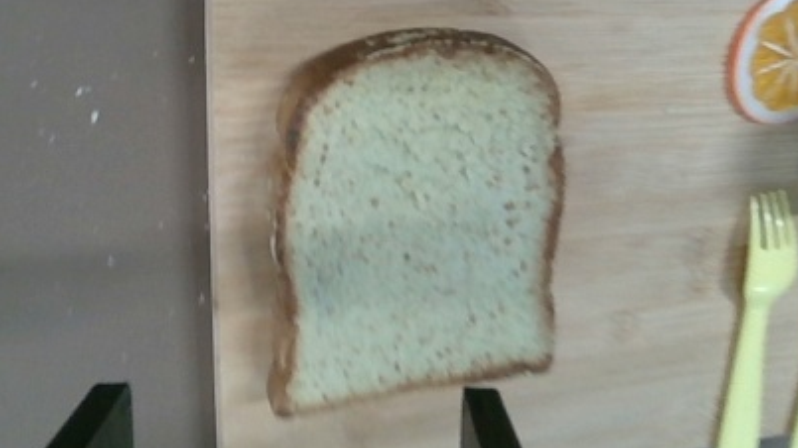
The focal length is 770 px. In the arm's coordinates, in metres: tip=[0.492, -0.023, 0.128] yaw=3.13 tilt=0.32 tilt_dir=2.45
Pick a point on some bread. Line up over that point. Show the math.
Bread: pixel (419, 163)
Spot straight below the gripper: (232, 206)
Offset right in the image ≈ 0.065 m
Offset up in the image ≈ 0.016 m
Image right, in the arm's axes = (cos(yaw), sin(yaw)) = (cos(3.13), sin(3.13)) = (-1.000, 0.012)
Image up, in the arm's axes = (-sin(yaw), cos(yaw)) = (-0.012, -1.000)
Move = offset right * image right + offset up * image up = 0.065 * (-1.000, 0.012) + 0.016 * (-0.012, -1.000) = (-0.065, -0.015) m
Goal = tip + move = (0.492, -0.023) + (-0.065, -0.015) = (0.427, -0.038) m
Distance to move = sqrt((-0.065)^2 + (-0.015)^2) = 0.067 m
Lined up before moving (within 0.02 m)? 0.067 >= 0.02, so no
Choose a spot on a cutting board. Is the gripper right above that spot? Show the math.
Cutting board: pixel (667, 163)
Spot straight below the gripper: (232, 206)
Offset right in the image ≈ 0.178 m
Offset up in the image ≈ 0.000 m
Image right, in the arm's axes = (cos(yaw), sin(yaw)) = (cos(3.13), sin(3.13)) = (-1.000, 0.012)
Image up, in the arm's axes = (-sin(yaw), cos(yaw)) = (-0.012, -1.000)
Move = offset right * image right + offset up * image up = 0.178 * (-1.000, 0.012) + 0.000 * (-0.012, -1.000) = (-0.178, 0.002) m
Goal = tip + move = (0.492, -0.023) + (-0.178, 0.002) = (0.314, -0.021) m
Distance to move = sqrt((-0.178)^2 + 0.002^2) = 0.178 m
Lined up (within 0.02 m)? 0.178 >= 0.02, so no
